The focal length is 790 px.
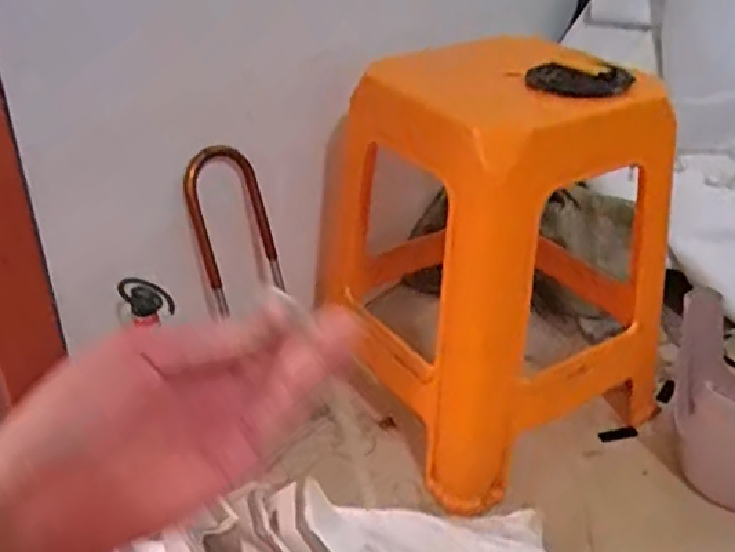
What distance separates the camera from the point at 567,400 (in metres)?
0.947

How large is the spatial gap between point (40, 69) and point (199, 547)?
1.654 feet

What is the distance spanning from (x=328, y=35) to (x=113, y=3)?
55.9cm

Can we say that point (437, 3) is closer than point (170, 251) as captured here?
No

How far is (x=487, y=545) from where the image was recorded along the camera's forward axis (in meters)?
0.790

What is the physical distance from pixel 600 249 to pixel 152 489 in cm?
107.7

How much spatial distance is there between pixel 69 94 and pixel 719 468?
2.835 feet

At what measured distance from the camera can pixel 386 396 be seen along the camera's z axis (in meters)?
1.109

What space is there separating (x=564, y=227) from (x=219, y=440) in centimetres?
104.4

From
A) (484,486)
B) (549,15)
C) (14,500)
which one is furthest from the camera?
(549,15)

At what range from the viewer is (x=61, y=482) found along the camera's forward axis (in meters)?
0.233

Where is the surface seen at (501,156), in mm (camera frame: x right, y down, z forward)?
(136, -121, 801)

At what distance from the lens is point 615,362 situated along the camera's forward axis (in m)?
0.983

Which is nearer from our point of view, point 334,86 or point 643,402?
point 643,402

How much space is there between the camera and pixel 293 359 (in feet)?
0.851

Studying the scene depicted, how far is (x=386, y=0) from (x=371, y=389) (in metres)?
0.626

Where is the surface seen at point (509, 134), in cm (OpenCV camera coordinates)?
(14.2, -14.2, 79.2)

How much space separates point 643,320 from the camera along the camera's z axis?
3.265ft

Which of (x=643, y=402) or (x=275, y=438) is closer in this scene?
(x=275, y=438)

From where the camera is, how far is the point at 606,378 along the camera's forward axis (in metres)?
0.975

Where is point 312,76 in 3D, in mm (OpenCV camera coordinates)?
(-84, -305, 1210)

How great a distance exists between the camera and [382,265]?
1192mm

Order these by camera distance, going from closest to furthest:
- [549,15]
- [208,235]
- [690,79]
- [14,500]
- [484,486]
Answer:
[14,500], [484,486], [208,235], [690,79], [549,15]
